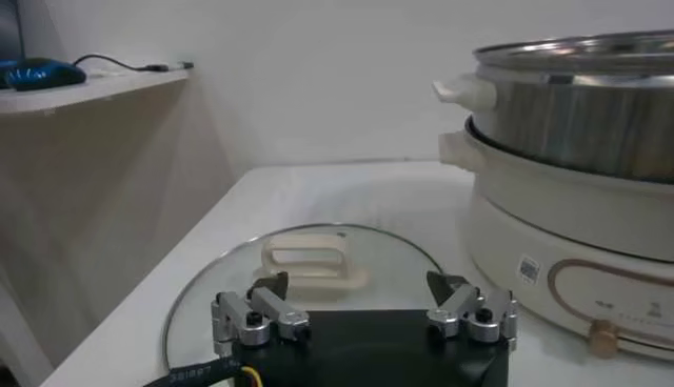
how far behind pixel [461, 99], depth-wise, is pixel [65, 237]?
Approximately 0.565 meters.
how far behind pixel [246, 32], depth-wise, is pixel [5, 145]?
Approximately 0.131 meters.
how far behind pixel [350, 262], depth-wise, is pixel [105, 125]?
Approximately 0.390 meters.
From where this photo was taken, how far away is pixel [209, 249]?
Approximately 0.457 meters.
